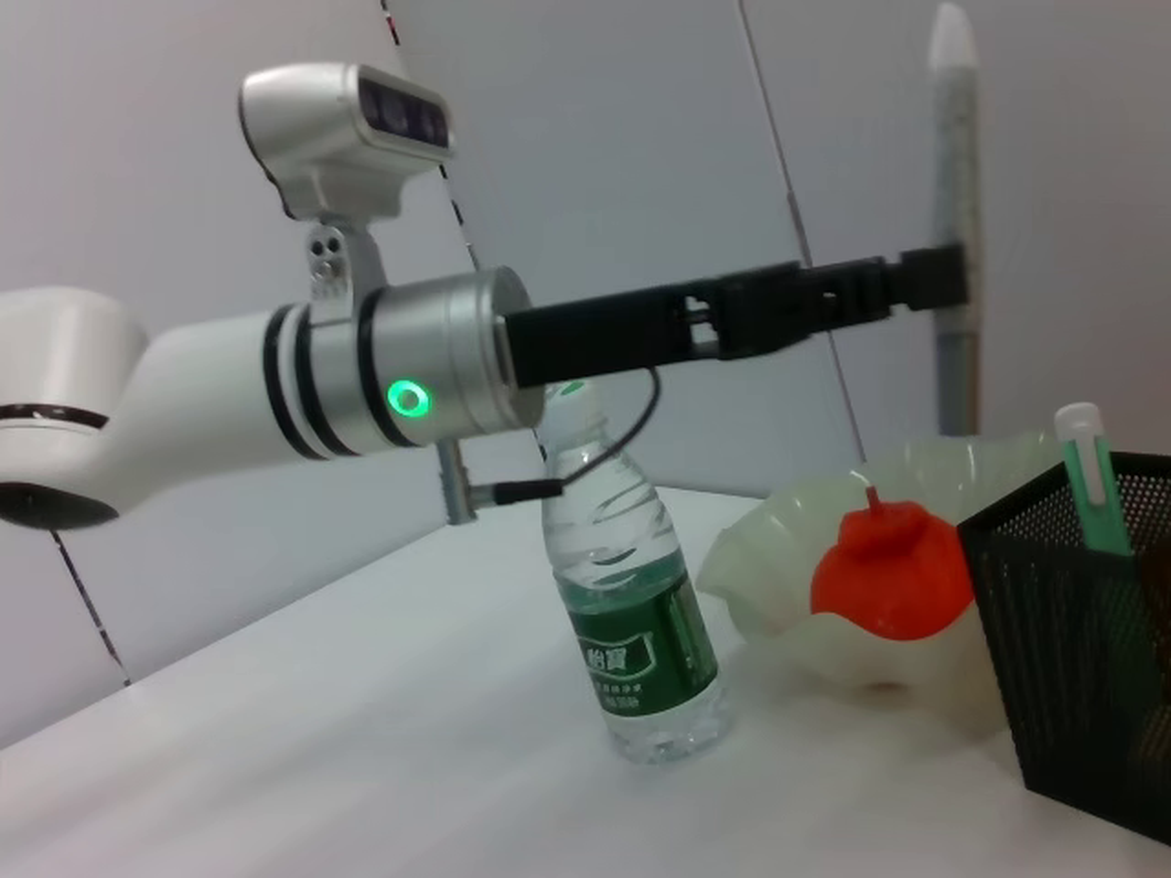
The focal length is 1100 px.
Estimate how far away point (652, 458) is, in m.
0.913
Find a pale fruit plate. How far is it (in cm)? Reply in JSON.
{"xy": [778, 569], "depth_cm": 60.6}
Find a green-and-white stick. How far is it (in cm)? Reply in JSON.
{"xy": [1093, 480], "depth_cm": 40.7}
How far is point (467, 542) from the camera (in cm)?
94.2
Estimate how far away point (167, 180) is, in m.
0.867
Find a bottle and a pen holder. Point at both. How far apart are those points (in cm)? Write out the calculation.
Bottle: pixel (632, 613), depth ~ 49.0 cm
Pen holder: pixel (1098, 661), depth ~ 36.3 cm
Gap in the image plane ~ 14.7 cm
Depth gap = 49.0 - 36.3 = 12.7 cm
Distance = sqrt(gap in the image plane**2 + depth gap**2) = sqrt(14.7**2 + 12.7**2) = 19.4 cm
